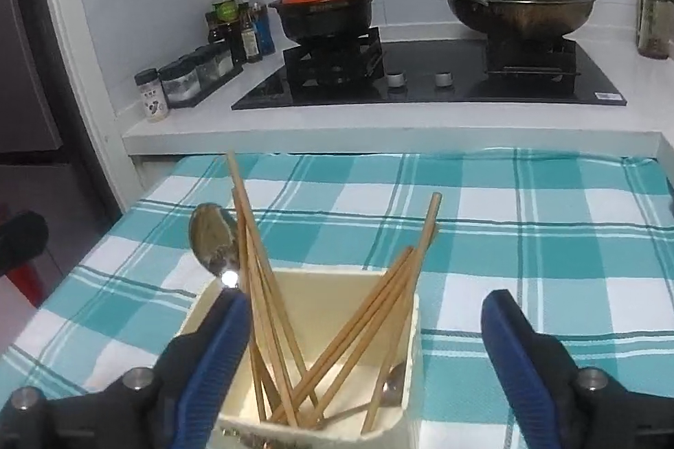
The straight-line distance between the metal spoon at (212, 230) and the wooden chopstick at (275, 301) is 0.072 m.
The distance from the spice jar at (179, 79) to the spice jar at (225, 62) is 0.190 m.
